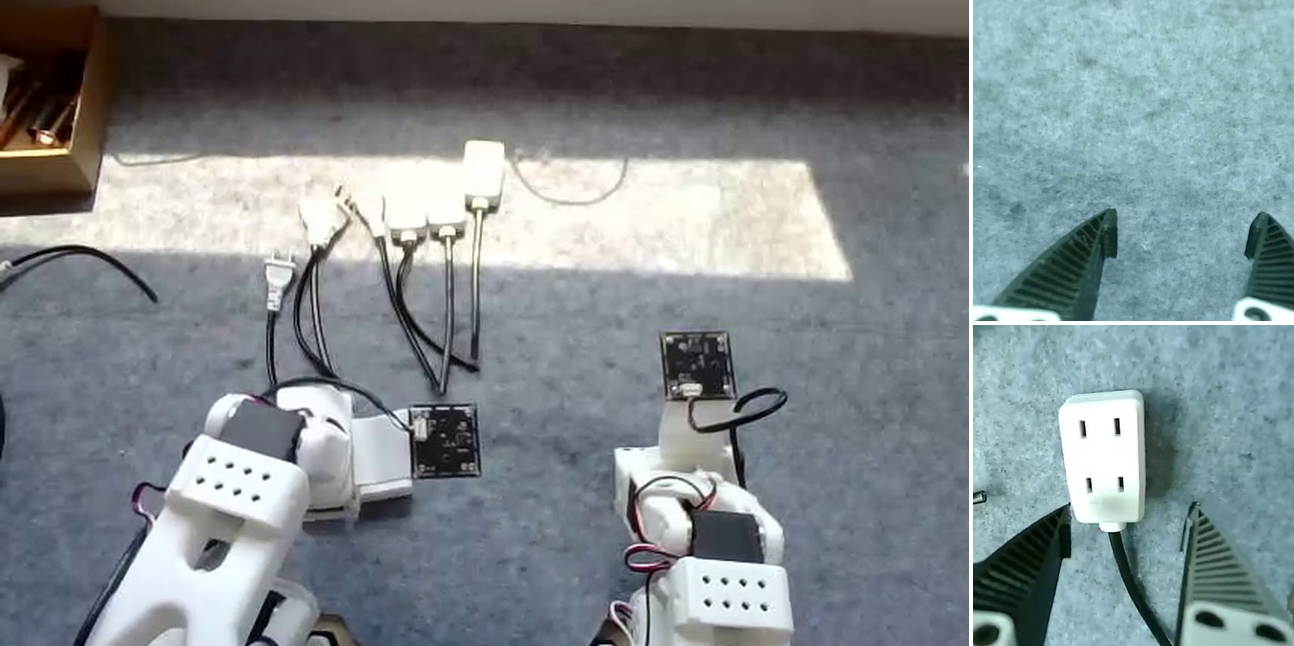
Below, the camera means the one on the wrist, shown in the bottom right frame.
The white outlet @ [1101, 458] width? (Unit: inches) About 1.2 inches, judging by the image.
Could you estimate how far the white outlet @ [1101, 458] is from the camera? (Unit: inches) The white outlet @ [1101, 458] sits about 4.8 inches away.
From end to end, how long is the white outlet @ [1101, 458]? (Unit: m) Approximately 0.057 metres.
